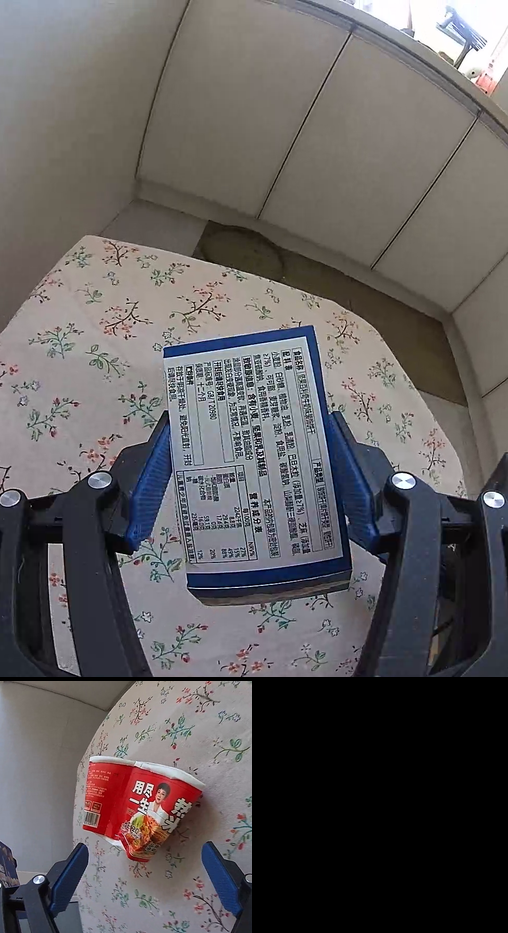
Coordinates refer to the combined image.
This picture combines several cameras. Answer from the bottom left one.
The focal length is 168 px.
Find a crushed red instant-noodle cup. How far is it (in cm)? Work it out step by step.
Position in the image: (140, 809)
Endpoints: (133, 859), (148, 762)
Size in pixels = √((148 − 133)² + (859 − 762)²) = 98 px
Real size ≈ 9.2 cm
Depth = focal length × real size ÷ size in pixels = 168 × 9.2 ÷ 98 = 15.8 cm
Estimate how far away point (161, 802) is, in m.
0.134
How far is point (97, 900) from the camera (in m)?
0.275
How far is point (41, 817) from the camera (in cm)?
49.2
